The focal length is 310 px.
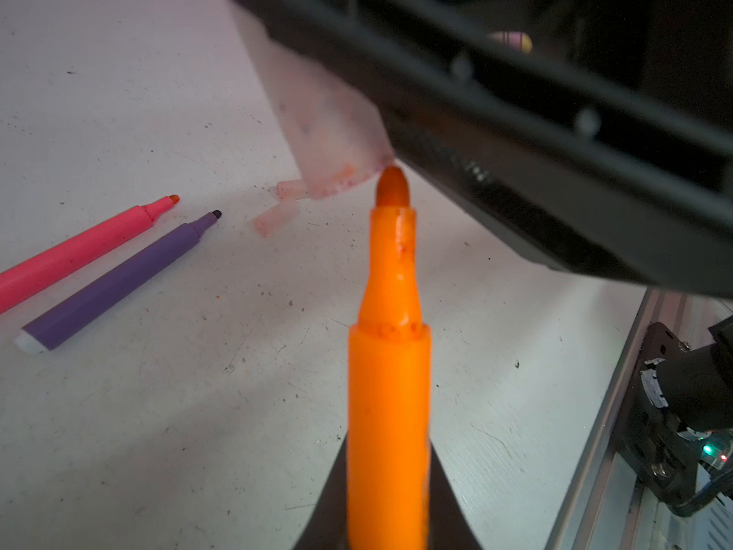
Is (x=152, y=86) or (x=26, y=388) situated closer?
(x=26, y=388)

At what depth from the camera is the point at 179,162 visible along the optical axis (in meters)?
0.257

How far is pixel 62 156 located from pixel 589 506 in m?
0.443

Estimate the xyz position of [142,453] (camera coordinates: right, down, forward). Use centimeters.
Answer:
(-10.9, 8.2, 16.0)

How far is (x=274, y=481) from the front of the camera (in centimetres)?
17.0

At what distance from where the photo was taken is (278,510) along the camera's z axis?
0.164 metres

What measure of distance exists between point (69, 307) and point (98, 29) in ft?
0.952

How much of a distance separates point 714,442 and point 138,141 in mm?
571

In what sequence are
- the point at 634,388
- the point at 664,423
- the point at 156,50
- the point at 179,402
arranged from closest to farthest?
the point at 179,402
the point at 664,423
the point at 634,388
the point at 156,50

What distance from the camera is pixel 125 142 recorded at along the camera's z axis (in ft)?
0.820

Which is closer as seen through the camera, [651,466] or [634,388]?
[651,466]

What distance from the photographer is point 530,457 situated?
0.223 meters

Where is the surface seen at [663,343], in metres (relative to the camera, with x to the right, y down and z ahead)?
(0.340, 0.072, 0.331)

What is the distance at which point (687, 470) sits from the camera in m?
0.247

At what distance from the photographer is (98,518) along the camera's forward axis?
145 millimetres

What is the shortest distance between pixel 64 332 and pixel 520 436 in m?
0.292

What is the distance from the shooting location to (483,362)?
25.1cm
